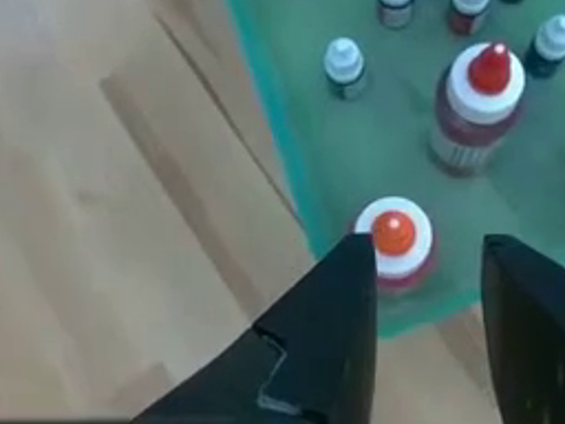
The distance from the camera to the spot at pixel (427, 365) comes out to 33 centimeters.
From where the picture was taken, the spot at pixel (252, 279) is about 35 centimeters away.
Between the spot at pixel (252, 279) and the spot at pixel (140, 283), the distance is 5 centimeters.
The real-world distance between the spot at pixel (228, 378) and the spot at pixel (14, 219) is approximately 33 centimeters.
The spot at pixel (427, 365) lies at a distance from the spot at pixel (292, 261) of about 8 centimeters.
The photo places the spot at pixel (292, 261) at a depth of 35 centimeters.
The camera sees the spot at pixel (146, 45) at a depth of 38 centimeters.
